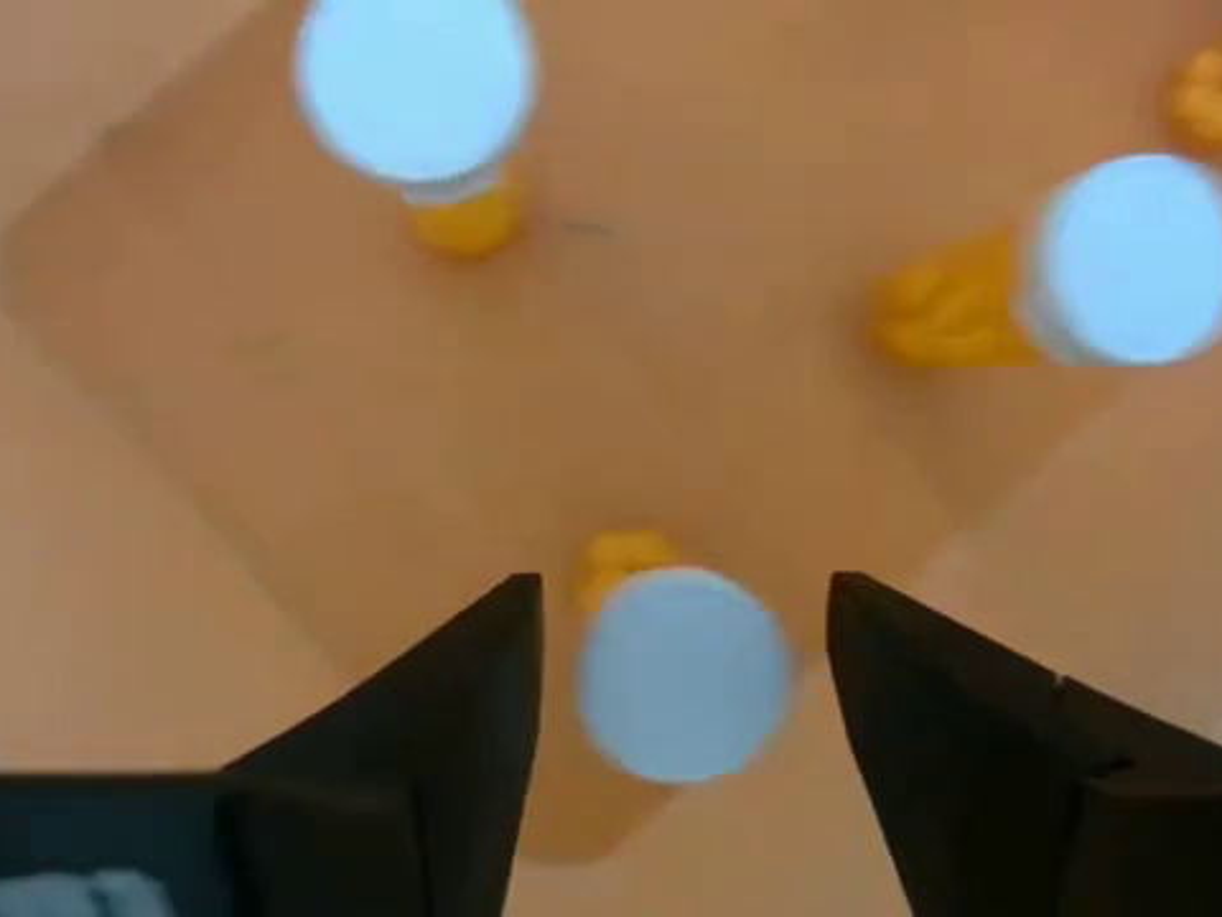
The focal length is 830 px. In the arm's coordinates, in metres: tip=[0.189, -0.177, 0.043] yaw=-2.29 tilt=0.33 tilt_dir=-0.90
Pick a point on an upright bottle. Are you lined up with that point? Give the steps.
Upright bottle: at (675, 668)
Where the gripper would land: (683, 603)
Gap right in the picture ≈ -0.003 m
Gap up in the picture ≈ -0.004 m
Picture right, in the arm's axes = (cos(yaw), sin(yaw)) = (cos(-2.29), sin(-2.29)) = (-0.659, -0.752)
Picture up, in the arm's axes = (-sin(yaw), cos(yaw)) = (0.752, -0.659)
Move = gap right × picture right + gap up × picture up = -0.003 × (-0.659, -0.752) + (-0.004) × (0.752, -0.659) = (-0.001, 0.005) m
Target = tip + move = (0.189, -0.177) + (-0.001, 0.005) = (0.188, -0.172) m
Distance to move = √((-0.001)² + 0.005²) = 0.005 m
Lined up (within 0.02 m)? 0.005 < 0.02, so yes
